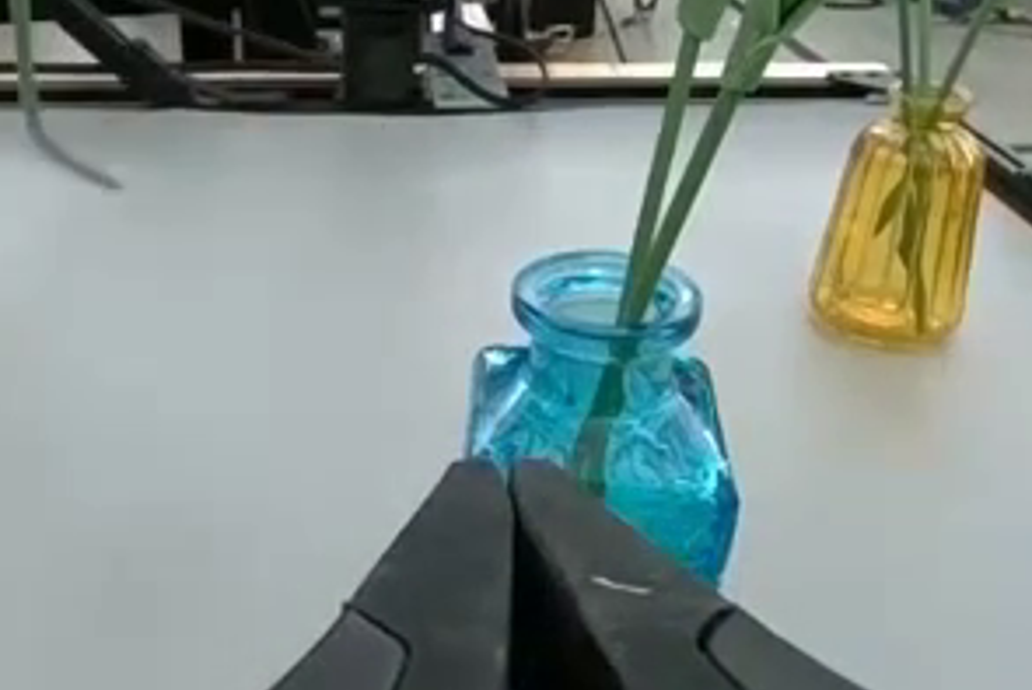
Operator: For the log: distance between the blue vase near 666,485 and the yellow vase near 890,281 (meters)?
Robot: 0.288
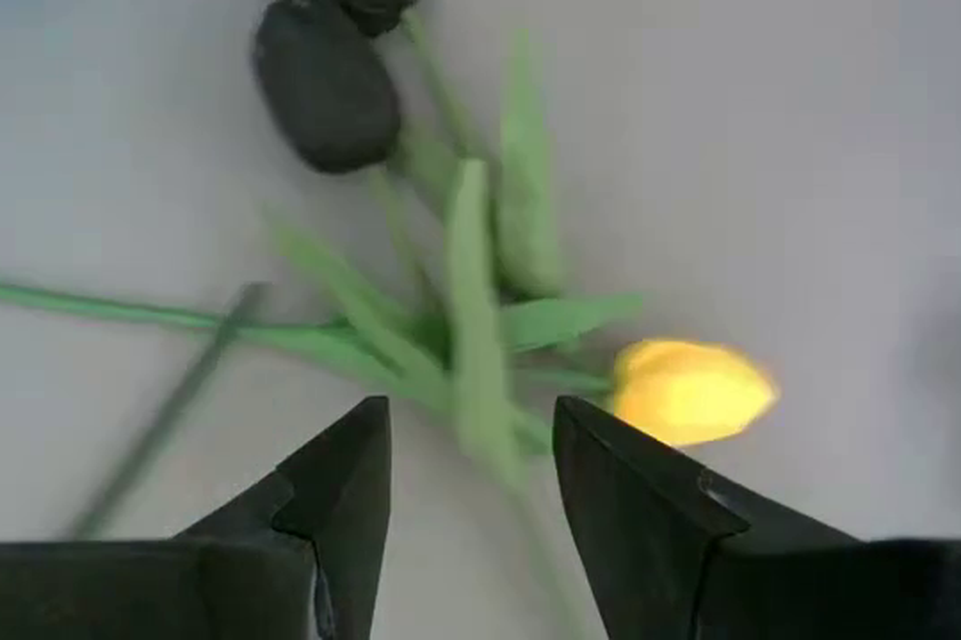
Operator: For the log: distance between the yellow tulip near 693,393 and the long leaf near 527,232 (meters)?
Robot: 0.069
